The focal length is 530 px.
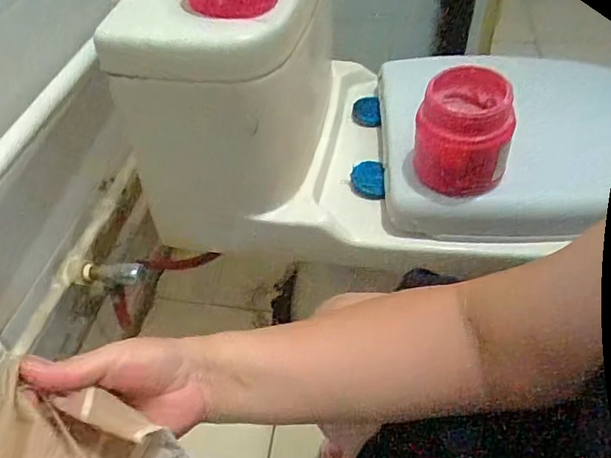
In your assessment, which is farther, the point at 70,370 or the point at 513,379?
the point at 513,379

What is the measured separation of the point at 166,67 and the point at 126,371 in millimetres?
287

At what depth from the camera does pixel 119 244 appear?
2.854ft

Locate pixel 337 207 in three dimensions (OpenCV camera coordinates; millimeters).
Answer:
(39, -26, 648)

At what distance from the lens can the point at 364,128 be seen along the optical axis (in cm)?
79.8

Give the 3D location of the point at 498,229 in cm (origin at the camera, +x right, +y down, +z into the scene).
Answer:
(21.8, 0.0, 60.0)

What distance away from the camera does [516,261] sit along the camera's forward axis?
60.5cm

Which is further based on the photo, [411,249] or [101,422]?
[411,249]

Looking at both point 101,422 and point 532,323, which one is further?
point 532,323

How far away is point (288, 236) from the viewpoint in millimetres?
630

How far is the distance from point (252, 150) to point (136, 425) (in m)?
0.349

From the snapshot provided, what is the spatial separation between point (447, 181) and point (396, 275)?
0.432ft

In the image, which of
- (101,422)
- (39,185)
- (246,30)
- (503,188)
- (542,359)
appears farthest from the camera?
(39,185)

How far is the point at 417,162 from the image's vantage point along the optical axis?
0.591 metres

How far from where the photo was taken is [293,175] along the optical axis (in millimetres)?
666

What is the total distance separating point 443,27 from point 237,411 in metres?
0.988

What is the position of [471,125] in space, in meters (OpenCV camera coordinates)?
(0.164, -0.102, 0.522)

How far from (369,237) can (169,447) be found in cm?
35.4

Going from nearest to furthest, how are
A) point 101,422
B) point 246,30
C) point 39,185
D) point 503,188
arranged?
point 101,422, point 246,30, point 503,188, point 39,185

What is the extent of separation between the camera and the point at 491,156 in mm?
553

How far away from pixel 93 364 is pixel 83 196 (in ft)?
1.922

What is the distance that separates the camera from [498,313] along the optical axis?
0.373m

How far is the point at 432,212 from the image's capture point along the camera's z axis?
23.74 inches
